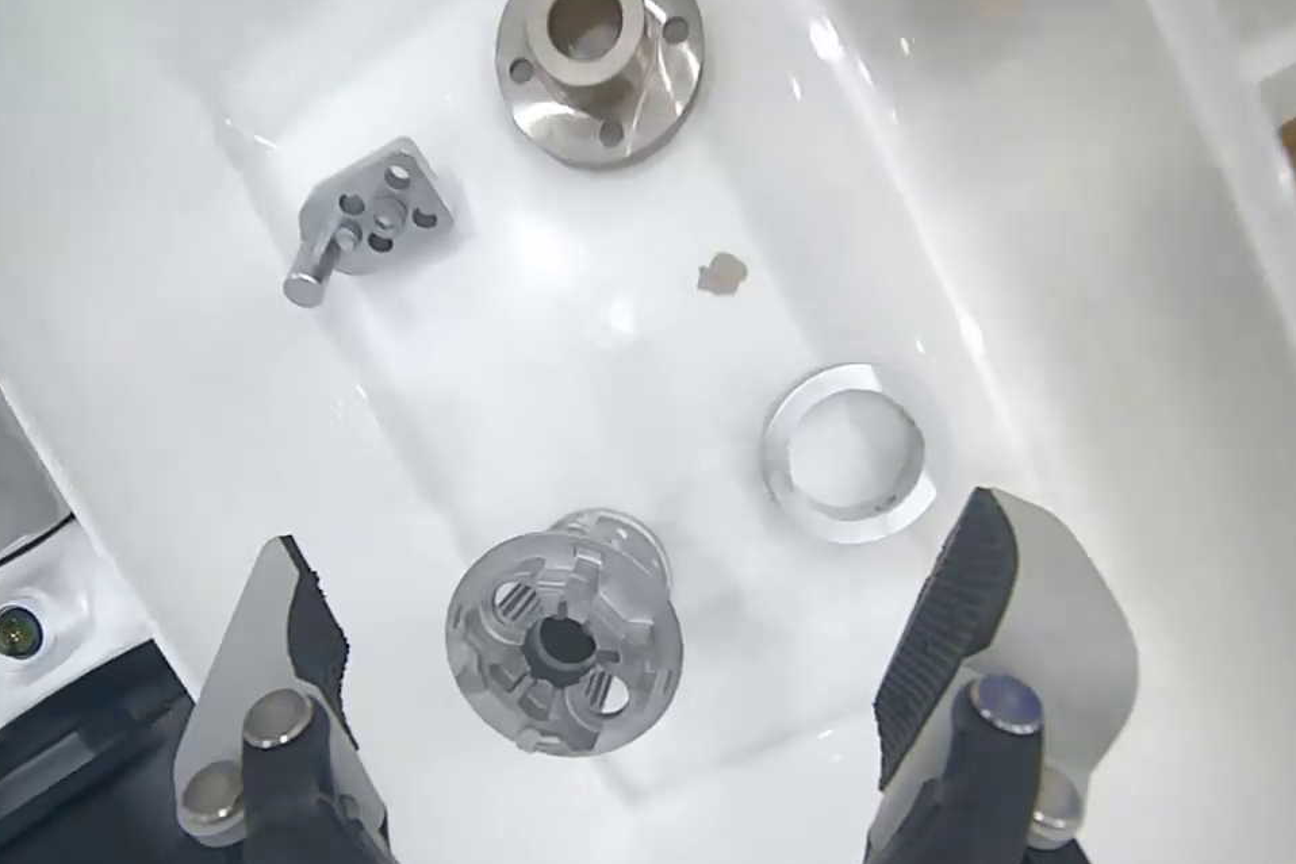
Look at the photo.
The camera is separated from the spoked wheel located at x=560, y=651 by 16 centimeters.
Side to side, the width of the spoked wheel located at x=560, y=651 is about 6 centimeters.
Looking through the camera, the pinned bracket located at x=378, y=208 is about 18 centimeters away.
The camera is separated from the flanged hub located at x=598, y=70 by 17 centimeters.
